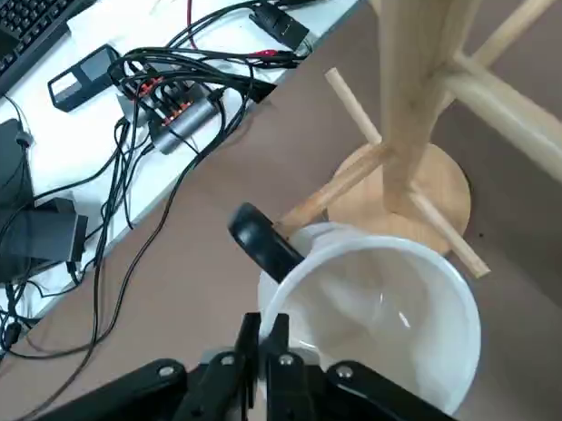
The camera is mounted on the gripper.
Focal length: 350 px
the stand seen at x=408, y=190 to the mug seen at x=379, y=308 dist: 9.2 cm.
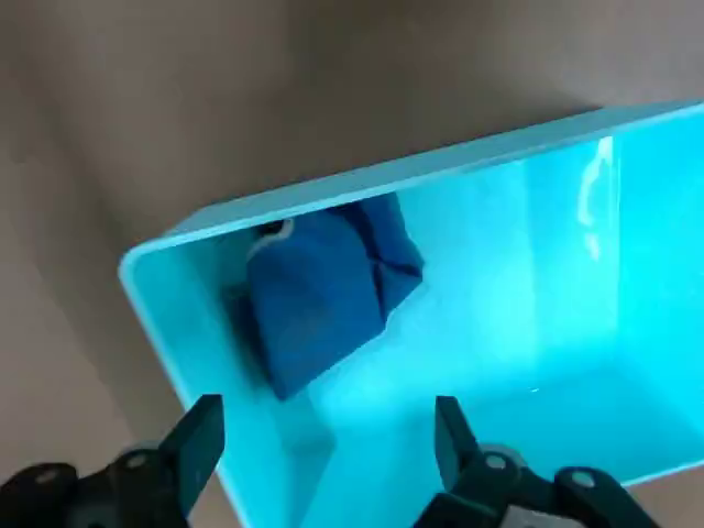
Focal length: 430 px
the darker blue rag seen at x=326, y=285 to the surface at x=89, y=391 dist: 20.4 cm.
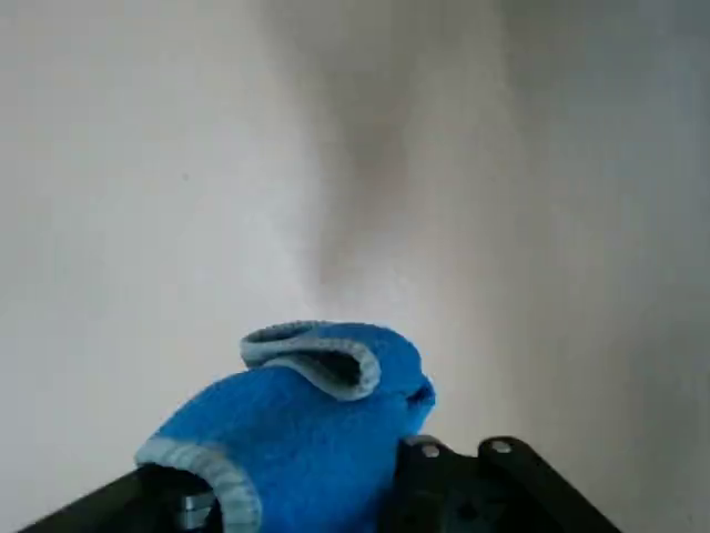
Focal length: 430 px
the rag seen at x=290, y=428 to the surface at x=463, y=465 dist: 4.6 cm.
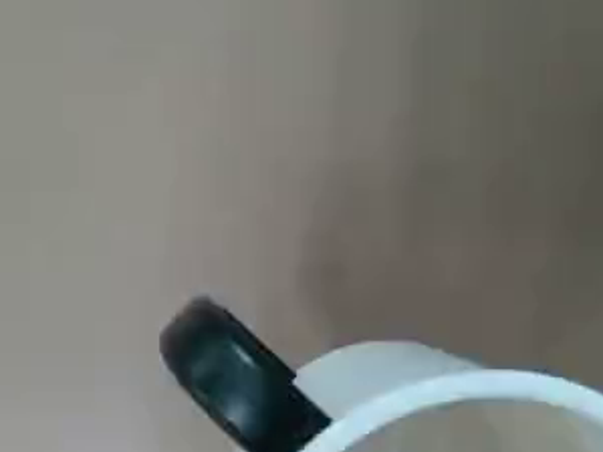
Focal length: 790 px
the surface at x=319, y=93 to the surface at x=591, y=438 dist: 19.7 cm.
